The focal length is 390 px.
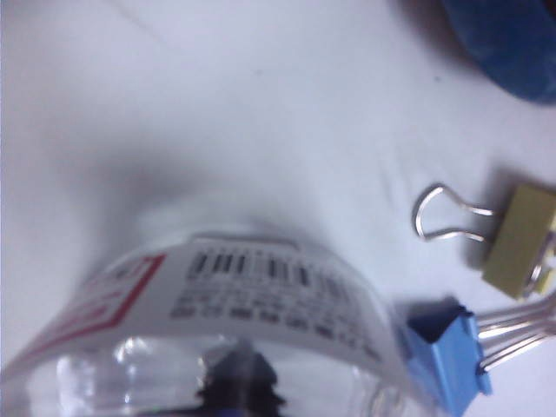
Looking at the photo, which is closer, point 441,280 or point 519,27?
point 519,27

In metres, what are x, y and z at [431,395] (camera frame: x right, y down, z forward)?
(0.038, 0.049, 0.103)

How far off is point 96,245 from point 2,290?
28mm

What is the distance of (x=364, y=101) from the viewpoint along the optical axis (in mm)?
88

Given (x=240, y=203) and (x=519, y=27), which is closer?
(x=519, y=27)

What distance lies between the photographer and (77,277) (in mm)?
98

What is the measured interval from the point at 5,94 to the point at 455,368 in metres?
0.12

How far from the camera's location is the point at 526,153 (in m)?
0.09

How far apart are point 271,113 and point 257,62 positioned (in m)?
0.01

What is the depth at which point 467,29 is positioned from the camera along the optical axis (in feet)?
0.23

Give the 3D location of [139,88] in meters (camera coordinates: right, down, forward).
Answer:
(-0.032, -0.026, 0.086)

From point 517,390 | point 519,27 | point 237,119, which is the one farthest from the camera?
point 517,390

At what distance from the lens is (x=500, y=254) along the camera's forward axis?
9.4 centimetres

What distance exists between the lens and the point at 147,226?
0.10m

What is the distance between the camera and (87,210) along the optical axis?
93 mm

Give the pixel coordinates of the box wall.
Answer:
(226,305)

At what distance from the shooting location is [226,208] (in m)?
0.09

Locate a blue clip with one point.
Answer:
[446, 351]
